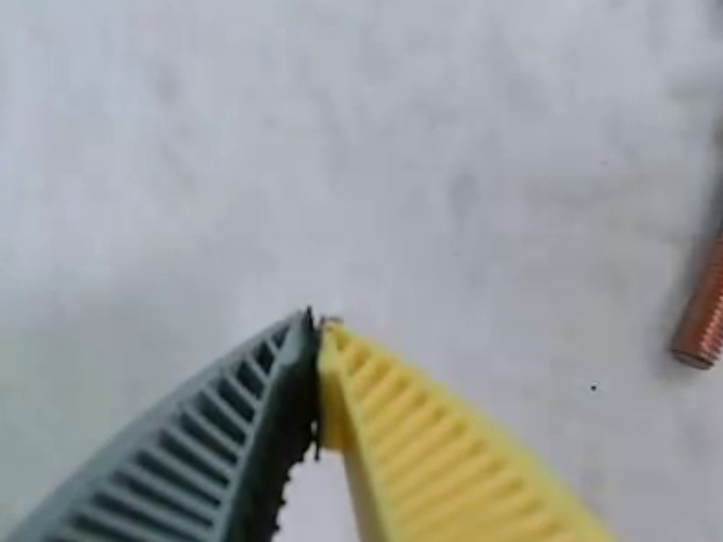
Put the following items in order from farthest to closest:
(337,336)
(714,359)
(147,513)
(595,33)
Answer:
(595,33) > (714,359) > (337,336) > (147,513)

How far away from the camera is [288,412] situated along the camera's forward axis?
0.112 meters

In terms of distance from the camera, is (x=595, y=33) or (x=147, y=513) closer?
(x=147, y=513)

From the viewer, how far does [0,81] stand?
0.655 ft

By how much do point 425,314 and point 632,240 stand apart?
1.96 inches

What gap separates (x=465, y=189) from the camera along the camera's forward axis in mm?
189

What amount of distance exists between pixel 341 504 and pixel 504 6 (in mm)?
124

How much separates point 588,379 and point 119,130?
12.1cm

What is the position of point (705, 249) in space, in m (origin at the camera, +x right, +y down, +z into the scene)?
(0.077, -0.005, 0.184)

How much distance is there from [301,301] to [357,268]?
1.5cm

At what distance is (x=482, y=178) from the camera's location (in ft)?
0.623

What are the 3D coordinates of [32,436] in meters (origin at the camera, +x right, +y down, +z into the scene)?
(-0.068, 0.034, 0.176)

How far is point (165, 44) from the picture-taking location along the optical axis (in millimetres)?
202

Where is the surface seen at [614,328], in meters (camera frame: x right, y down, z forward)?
(0.055, 0.012, 0.180)

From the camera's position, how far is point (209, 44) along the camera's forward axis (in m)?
0.201

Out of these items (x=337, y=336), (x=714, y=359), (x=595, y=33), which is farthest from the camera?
(x=595, y=33)

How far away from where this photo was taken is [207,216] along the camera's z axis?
0.189 metres

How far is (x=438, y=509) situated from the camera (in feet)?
0.306

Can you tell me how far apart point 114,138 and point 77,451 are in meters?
0.071

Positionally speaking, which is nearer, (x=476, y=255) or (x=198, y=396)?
(x=198, y=396)

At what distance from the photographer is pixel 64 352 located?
181 mm

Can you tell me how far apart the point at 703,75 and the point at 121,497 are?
0.548 feet
